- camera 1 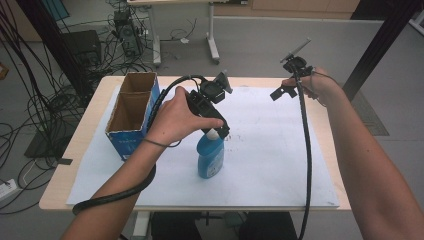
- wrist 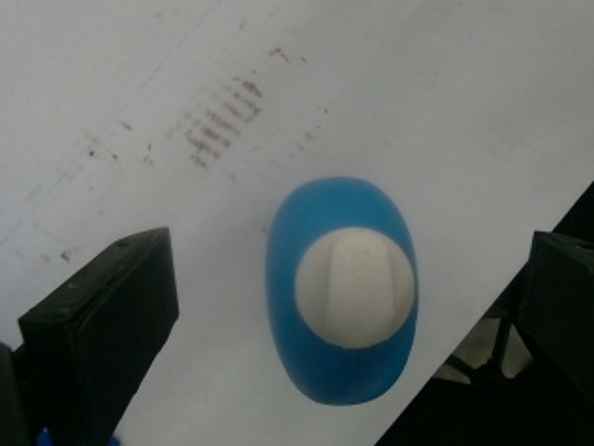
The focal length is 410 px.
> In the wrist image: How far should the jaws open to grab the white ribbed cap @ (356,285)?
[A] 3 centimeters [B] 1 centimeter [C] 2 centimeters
[A]
